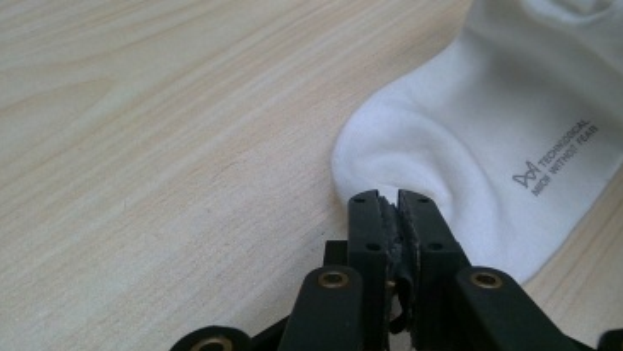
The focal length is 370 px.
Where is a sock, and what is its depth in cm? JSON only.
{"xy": [504, 132], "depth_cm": 13.0}
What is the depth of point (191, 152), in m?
0.126
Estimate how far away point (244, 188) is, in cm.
12.1
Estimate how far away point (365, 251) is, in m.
0.072
